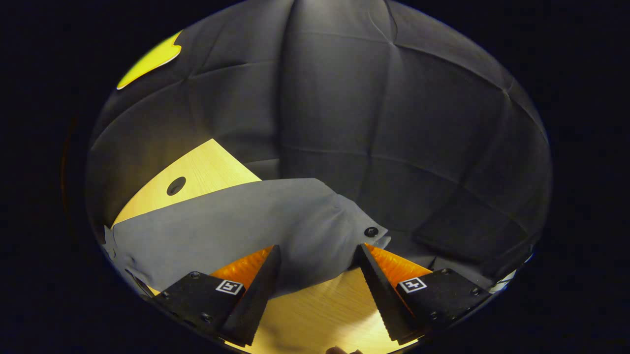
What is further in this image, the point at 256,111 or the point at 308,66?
the point at 256,111

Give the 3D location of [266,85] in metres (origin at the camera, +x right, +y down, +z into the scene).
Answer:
(-0.176, -0.384, 0.444)

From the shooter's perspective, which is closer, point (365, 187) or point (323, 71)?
point (323, 71)

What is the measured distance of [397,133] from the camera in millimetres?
415

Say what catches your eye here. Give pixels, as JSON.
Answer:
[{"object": "cuff", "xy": [359, 230]}]

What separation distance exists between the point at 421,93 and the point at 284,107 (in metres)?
0.466

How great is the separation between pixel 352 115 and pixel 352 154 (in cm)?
15.3

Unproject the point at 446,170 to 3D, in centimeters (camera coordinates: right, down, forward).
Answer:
(43.6, -4.0, 39.4)

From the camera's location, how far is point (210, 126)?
0.390m

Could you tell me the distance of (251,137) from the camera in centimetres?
56.6

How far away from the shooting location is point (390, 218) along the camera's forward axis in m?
0.594

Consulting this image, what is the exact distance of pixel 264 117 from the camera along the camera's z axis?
54.2 centimetres

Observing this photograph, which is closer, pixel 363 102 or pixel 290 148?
pixel 363 102

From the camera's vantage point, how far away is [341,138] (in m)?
0.510

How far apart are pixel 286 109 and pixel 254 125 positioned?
0.141m

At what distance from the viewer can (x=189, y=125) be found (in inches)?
12.75

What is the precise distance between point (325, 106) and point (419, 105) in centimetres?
29.5

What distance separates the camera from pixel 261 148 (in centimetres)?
63.3
